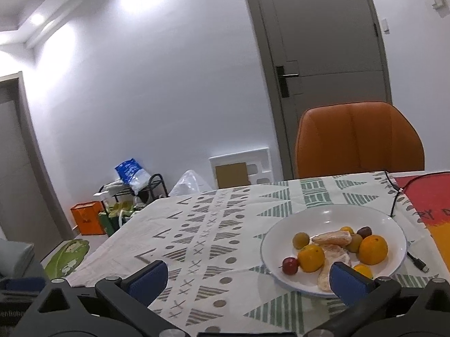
[request] If the white bowl located at 328,216 were pushed sideways toward the image's middle, would it go right or left?
[reply] left
[request] Which side of centre, right or left, is the only one the mandarin located at 311,257 is absent from?
[reply] left
